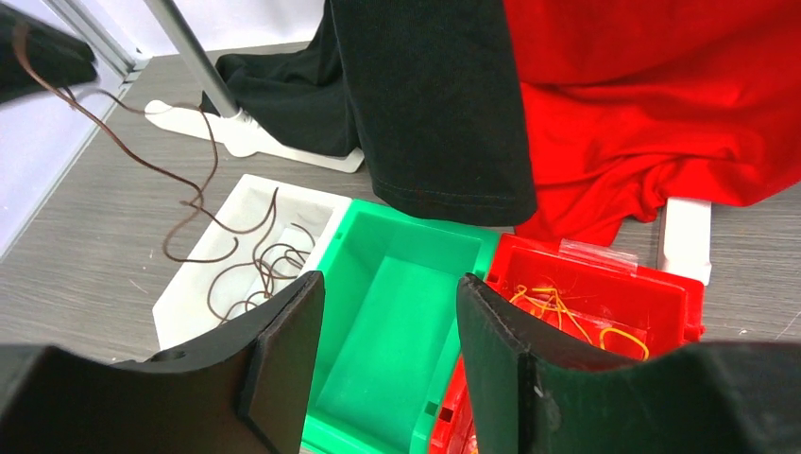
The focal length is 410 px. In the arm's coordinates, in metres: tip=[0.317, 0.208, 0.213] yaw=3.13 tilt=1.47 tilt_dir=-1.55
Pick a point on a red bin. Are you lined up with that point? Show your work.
Red bin: pixel (661, 293)
Spot straight below the gripper: (443, 369)
Error right in the image ≈ 0.133 m
Error up in the image ≈ 0.036 m
Image right, in the arm's axes = (cos(yaw), sin(yaw)) = (cos(3.13), sin(3.13)) = (-1.000, 0.012)
Image up, in the arm's axes = (-sin(yaw), cos(yaw)) = (-0.012, -1.000)
Move = error right · image right + error up · image up = 0.133 · (-1.000, 0.012) + 0.036 · (-0.012, -1.000) = (-0.133, -0.034) m
Goal = tip + move = (0.317, 0.208) + (-0.133, -0.034) = (0.184, 0.174) m
Distance to move = √((-0.133)² + (-0.034)²) = 0.137 m
Lined up (within 0.02 m)? 0.137 ≥ 0.02, so no
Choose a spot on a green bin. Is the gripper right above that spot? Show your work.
Green bin: pixel (406, 274)
Spot straight below the gripper: (443, 369)
Error right in the image ≈ -0.039 m
Error up in the image ≈ 0.106 m
Image right, in the arm's axes = (cos(yaw), sin(yaw)) = (cos(3.13), sin(3.13)) = (-1.000, 0.012)
Image up, in the arm's axes = (-sin(yaw), cos(yaw)) = (-0.012, -1.000)
Move = error right · image right + error up · image up = -0.039 · (-1.000, 0.012) + 0.106 · (-0.012, -1.000) = (0.038, -0.106) m
Goal = tip + move = (0.317, 0.208) + (0.038, -0.106) = (0.355, 0.102) m
Distance to move = √(0.038² + (-0.106)²) = 0.113 m
Lined up (within 0.02 m)? 0.113 ≥ 0.02, so no
